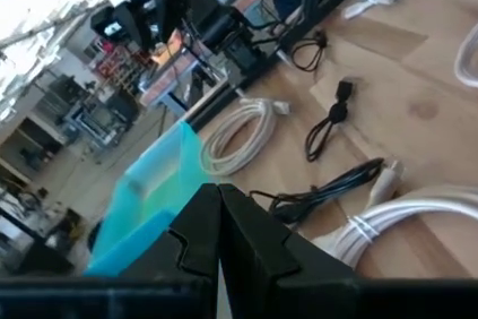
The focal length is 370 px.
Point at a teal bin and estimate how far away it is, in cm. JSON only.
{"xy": [158, 183], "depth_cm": 73.9}
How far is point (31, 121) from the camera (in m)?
5.027
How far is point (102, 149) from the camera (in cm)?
535.5
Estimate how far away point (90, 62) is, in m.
5.130
